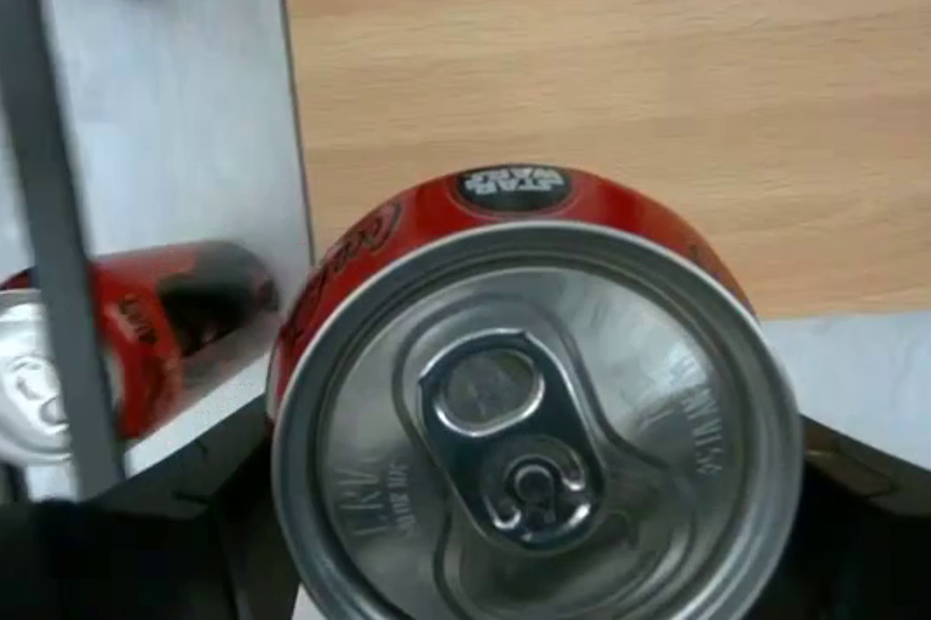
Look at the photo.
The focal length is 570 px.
(1) fingers to the red cola can at (x=184, y=296) how far
Roughly is fine.
Solution: 0.14 m
